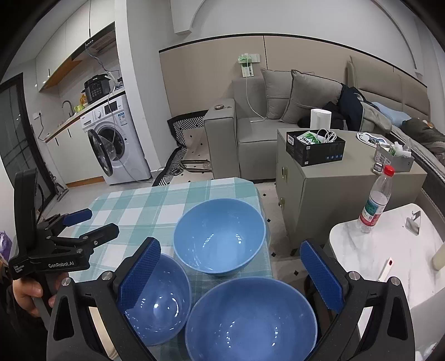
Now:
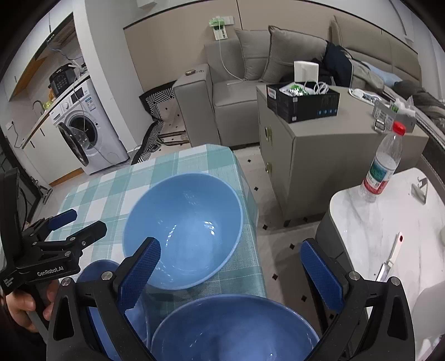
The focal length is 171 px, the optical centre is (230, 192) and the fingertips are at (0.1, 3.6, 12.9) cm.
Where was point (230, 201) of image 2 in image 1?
[256, 221]
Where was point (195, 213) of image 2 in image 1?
[226, 228]
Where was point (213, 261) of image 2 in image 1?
[237, 263]
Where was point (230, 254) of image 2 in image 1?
[251, 257]
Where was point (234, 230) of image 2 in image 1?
[257, 241]
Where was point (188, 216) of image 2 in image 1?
[221, 230]
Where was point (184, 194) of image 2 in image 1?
[219, 214]
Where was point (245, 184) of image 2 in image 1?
[263, 213]
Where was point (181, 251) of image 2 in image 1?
[213, 255]
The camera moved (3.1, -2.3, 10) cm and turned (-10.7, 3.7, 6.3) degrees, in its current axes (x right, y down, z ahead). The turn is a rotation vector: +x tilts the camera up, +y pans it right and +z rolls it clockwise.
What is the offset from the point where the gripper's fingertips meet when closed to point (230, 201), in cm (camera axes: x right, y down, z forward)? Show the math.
In image 1: (256, 221)
Lens distortion: small
Without the rotation = (256, 221) rotated by (10.7, -3.7, -6.3) degrees = (246, 186)
Disparity in x = 246 - 230 = 16 px
Pixels from centre = 246 - 230 = 16 px
Depth = (focal length × move right - pixels from centre × move ahead) / disparity = (171 × 3.1 - 16 × 10) / 16 = (530.1 - 160) / 16 = 370.1 / 16 = 23.1 cm
Right of the camera = (x - centre x) × depth / focal length = (230 - 230) × 23.1 / 171 = 0.0 cm
Down from the camera = (y - centre y) × depth / focal length = (201 - 192) × 23.1 / 171 = 1.2 cm
Offset = (right, down, depth) - fingertips = (0.0, 1.2, 23.1) - (0.1, 3.6, 12.9) = (-0.1, -2.4, 10.2) cm
Between the fingers? no
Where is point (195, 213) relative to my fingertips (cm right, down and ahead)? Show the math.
In image 1: (226, 228)
Lens distortion: too large to triangulate
Estimated depth ≈ 27.6 cm
Right of the camera ≈ -5.8 cm
Down from the camera ≈ 3.6 cm
Offset = (right, down, depth) - fingertips = (-5.8, 3.6, 27.6) - (0.1, 3.6, 12.9) = (-5.9, 0.0, 14.7) cm
Between the fingers? no
